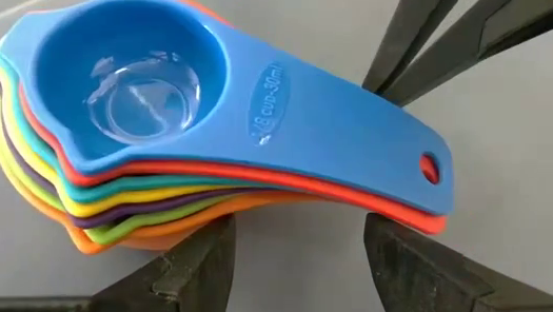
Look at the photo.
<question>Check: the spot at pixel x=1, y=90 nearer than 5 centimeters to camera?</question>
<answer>nope</answer>
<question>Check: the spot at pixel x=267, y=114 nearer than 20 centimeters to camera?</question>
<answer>yep</answer>
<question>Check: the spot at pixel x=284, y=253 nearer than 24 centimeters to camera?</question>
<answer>yep</answer>
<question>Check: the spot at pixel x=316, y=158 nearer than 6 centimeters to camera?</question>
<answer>nope</answer>
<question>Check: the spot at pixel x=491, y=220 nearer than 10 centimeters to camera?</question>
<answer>nope</answer>
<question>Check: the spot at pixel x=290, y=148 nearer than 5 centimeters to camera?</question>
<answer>nope</answer>
